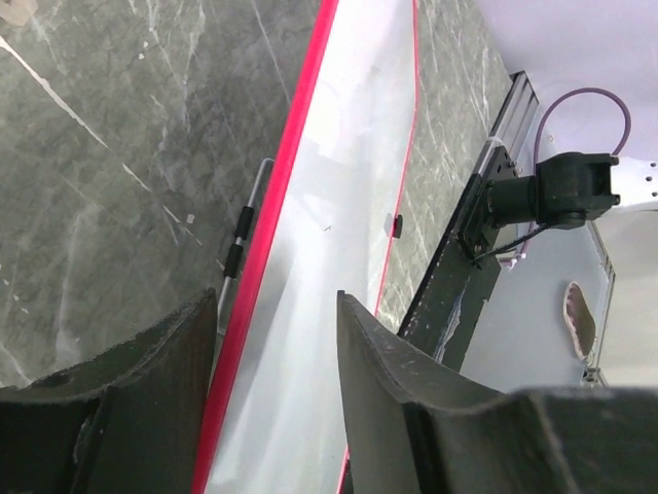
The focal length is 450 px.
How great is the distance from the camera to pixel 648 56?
2.279ft

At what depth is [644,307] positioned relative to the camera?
109.0 cm

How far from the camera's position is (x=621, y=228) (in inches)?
40.10

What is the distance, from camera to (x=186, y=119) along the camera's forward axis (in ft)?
1.088

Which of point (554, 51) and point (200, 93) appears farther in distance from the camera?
point (554, 51)

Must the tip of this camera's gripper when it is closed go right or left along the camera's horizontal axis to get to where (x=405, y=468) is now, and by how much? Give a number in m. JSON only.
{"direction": "right", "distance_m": 0.028}

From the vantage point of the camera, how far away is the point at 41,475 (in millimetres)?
52

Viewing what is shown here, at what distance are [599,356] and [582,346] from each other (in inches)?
3.77

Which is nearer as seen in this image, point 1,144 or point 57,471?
point 57,471

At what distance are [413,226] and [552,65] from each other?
457 mm

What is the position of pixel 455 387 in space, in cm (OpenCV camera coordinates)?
(2.1, 2.3, 7.4)

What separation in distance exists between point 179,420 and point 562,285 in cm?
87.3

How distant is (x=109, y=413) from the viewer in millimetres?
63

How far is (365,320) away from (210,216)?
253 millimetres

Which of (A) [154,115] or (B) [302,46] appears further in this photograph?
(B) [302,46]

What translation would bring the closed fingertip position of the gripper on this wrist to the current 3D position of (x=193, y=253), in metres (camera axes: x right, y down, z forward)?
(-0.084, -0.013, 0.179)

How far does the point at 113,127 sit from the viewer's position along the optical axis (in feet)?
0.957

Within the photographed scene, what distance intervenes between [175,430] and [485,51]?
2.443 feet

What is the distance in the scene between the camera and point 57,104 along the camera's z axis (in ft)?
0.877

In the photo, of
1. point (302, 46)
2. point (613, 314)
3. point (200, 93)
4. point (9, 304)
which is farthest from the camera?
point (613, 314)

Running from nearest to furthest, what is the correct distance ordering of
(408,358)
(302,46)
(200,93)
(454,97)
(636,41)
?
(408,358) → (200,93) → (302,46) → (454,97) → (636,41)

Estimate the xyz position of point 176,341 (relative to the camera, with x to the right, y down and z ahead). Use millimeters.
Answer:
(-34, 21, 96)

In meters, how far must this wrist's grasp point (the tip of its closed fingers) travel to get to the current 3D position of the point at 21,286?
0.191

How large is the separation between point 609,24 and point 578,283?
18.08 inches

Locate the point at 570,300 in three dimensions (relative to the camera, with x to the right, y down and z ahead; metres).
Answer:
(0.442, 0.098, 0.848)

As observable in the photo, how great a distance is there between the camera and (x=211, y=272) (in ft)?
1.105

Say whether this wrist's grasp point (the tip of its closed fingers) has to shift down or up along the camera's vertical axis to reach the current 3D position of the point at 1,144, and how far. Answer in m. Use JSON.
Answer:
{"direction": "up", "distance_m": 0.079}
